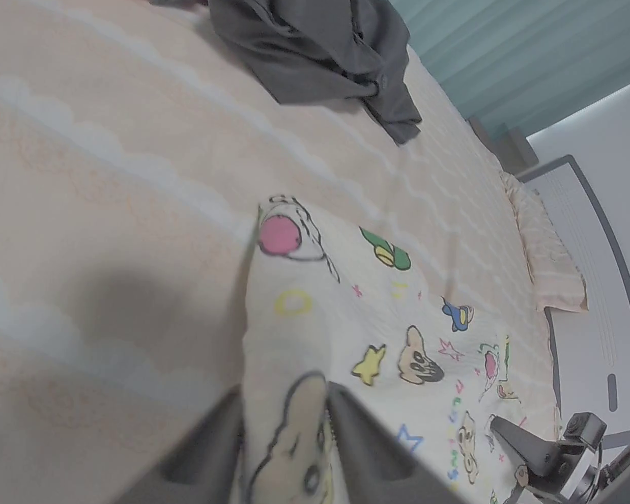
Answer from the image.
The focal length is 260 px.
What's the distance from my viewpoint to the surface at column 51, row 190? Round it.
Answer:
approx. 7 centimeters
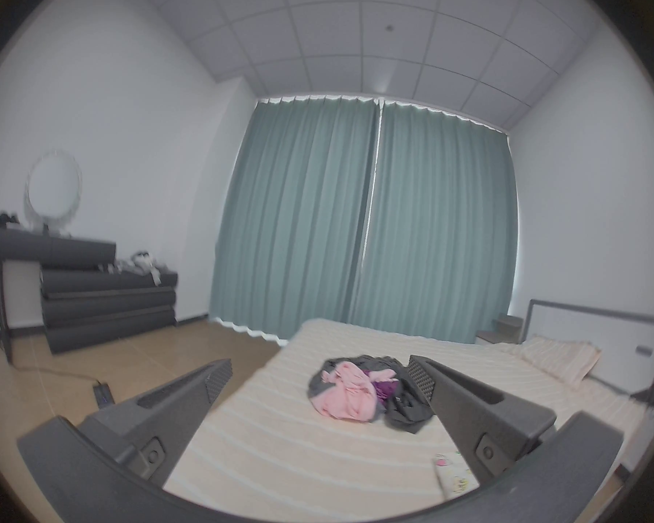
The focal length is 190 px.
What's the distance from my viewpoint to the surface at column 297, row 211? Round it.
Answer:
approx. 186 centimeters
